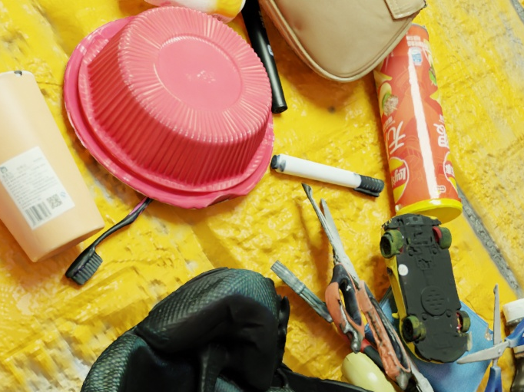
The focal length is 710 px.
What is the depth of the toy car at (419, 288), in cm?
68.5
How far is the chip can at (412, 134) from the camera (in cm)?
76.6
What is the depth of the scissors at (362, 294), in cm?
62.7
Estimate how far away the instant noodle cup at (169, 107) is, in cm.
60.8
